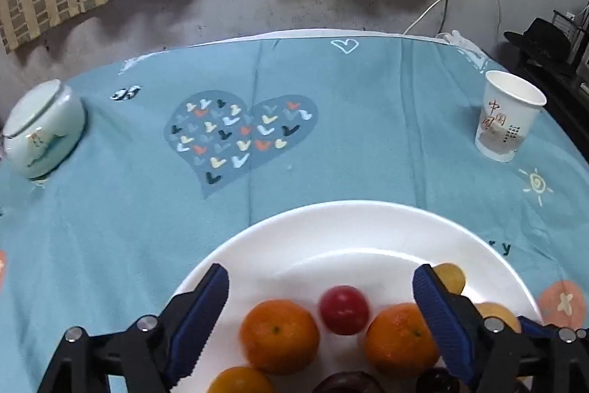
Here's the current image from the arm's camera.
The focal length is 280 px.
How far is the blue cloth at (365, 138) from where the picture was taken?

11in.

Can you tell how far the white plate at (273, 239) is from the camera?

7in.

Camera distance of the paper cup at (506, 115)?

9in.

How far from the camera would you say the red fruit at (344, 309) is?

6in.

